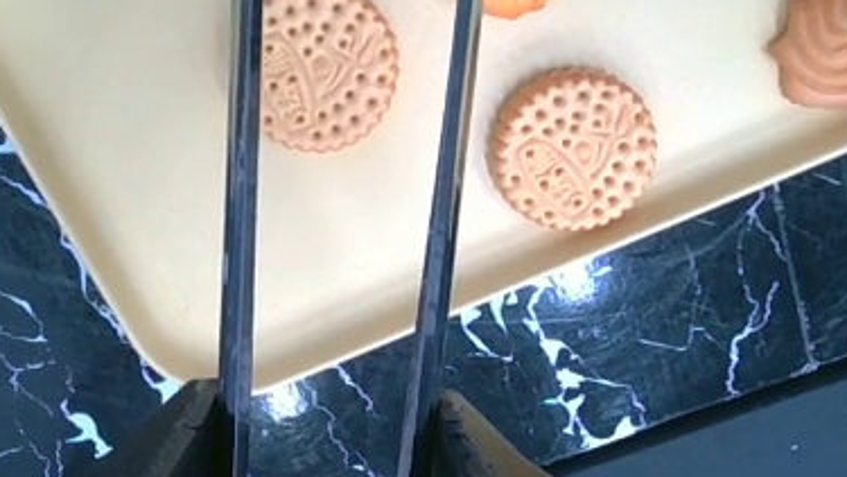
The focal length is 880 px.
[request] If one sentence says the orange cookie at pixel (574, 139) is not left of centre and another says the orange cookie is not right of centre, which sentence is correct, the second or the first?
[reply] the first
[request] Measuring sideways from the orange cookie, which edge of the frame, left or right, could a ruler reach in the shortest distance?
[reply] right
